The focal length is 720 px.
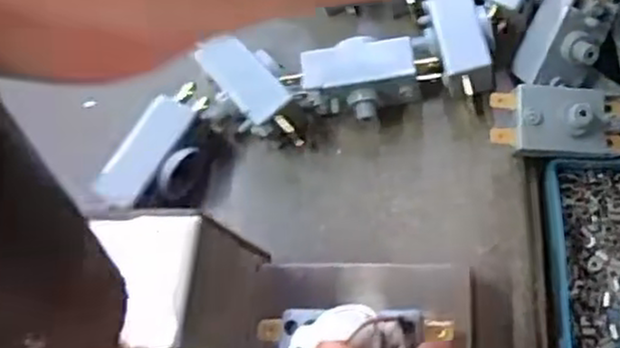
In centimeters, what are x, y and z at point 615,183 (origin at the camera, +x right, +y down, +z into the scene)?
(13.5, 0.6, 30.3)

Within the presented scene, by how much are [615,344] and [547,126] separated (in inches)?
3.82

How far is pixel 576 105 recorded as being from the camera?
278 mm

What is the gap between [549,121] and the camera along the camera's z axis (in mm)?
282

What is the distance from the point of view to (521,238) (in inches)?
11.64

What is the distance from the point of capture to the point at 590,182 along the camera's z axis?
1.000ft

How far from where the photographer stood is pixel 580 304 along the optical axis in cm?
29.8

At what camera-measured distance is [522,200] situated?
0.299 meters

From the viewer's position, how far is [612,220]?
0.993 feet

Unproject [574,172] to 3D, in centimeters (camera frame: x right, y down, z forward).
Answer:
(11.7, 0.1, 30.6)

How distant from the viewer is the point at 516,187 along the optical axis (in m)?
0.301

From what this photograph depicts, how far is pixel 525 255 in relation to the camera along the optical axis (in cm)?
29.5

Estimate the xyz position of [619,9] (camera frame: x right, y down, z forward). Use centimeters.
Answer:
(13.5, -7.1, 29.0)
